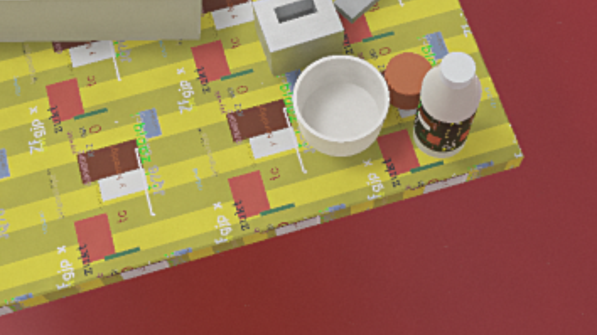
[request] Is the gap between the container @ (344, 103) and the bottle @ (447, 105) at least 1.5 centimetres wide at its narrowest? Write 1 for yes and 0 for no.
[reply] 1
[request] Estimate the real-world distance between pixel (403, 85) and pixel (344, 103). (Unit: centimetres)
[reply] 6.7
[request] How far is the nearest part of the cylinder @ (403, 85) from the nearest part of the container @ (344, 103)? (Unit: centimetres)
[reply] 0.5
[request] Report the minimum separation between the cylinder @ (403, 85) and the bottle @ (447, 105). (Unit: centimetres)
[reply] 0.7
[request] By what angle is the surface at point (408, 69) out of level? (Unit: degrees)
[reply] 0
